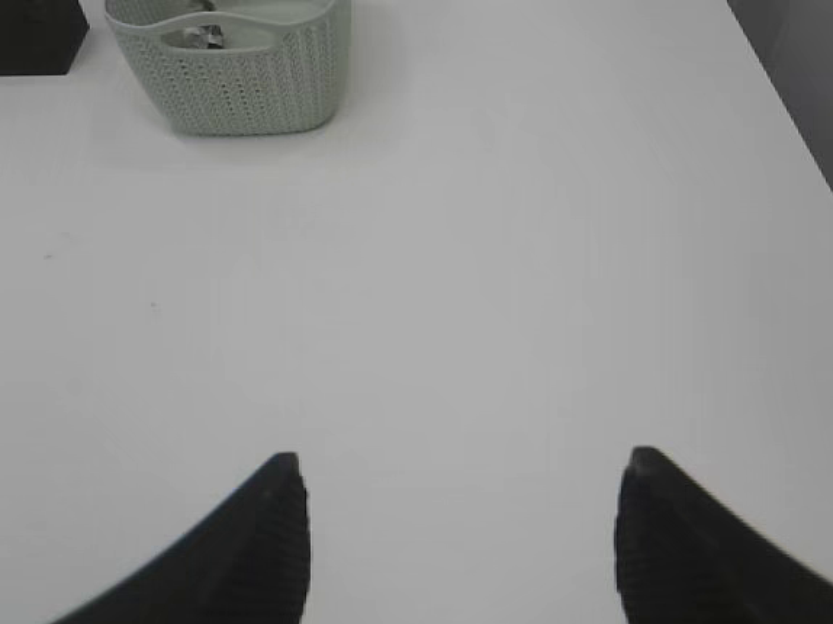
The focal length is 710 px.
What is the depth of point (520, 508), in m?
0.348
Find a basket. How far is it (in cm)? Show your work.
Pixel: (238, 66)
Endpoints: (131, 68), (347, 68)
Apparent size = 347 - 131 = 216 px
Physical size ~ 13.9 cm
Distance from the camera = focal length * physical size / apparent size = 710 * 13.9 / 216 = 45.7 cm
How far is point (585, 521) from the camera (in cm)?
34.5
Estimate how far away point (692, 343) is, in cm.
41.2
